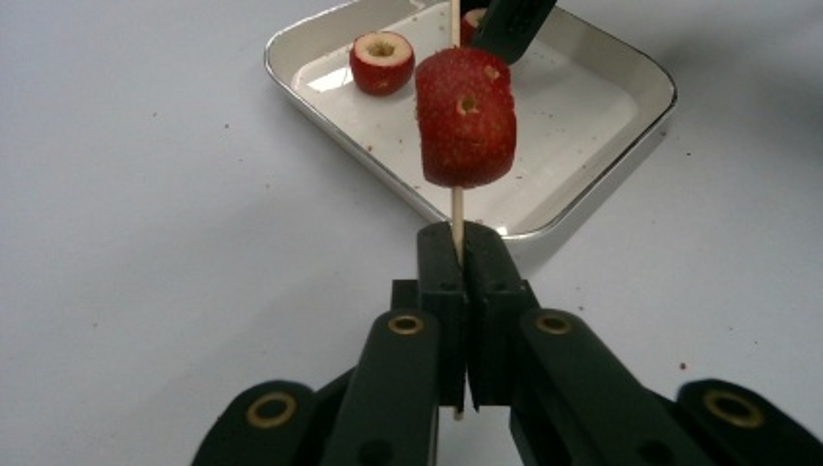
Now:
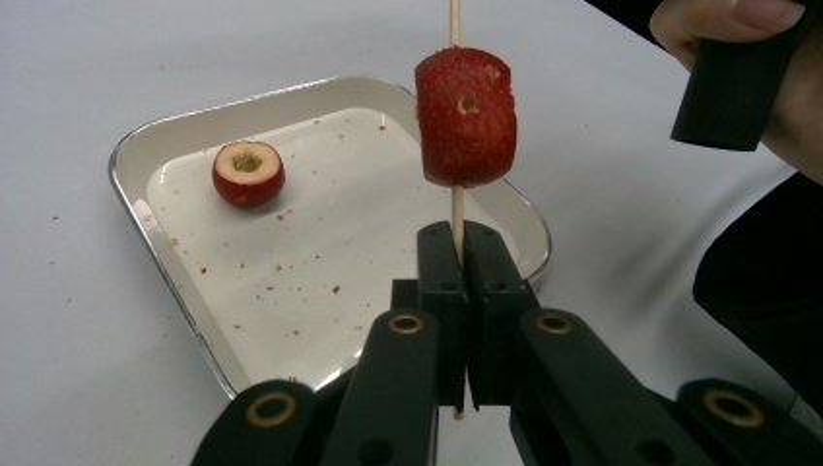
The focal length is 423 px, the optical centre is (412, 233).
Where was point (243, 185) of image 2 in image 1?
[385, 67]
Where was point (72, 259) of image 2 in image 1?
[255, 155]
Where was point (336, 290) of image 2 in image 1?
hidden
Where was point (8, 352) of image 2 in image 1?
[241, 228]
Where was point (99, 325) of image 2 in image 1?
[301, 201]
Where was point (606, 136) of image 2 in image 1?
out of view
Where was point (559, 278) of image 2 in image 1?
[681, 121]
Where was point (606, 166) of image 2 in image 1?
[695, 20]
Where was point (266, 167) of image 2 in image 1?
[401, 51]
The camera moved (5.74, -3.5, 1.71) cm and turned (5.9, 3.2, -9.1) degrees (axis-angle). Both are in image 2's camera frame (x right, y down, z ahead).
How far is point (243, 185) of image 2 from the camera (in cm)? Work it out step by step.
In image 1: (385, 67)
Lens distortion: small
With the camera's turn undone = (385, 67) rotated by (-5.9, -3.2, 9.1) degrees = (385, 111)
Parallax in x = 385 - 243 = 142 px
Pixels from centre = 385 - 412 = -27 px
Depth = (focal length × move right - pixels from centre × move ahead) / parallax = (423 × 5.74 - (-27) × 1.71) / 142 = (2428.02 - (-46.17)) / 142 = 2474.19 / 142 = 17.4 cm
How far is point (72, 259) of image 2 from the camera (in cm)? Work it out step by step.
In image 1: (255, 155)
Lens distortion: small
With the camera's turn undone = (255, 155) rotated by (-5.9, -3.2, 9.1) degrees = (242, 172)
Parallax in x = 242 - 72 = 170 px
Pixels from centre = 242 - 412 = -170 px
Depth = (focal length × move right - pixels from centre × move ahead) / parallax = (423 × 5.74 - (-170) × 1.71) / 170 = (2428.02 - (-290.7)) / 170 = 2718.72 / 170 = 16.0 cm
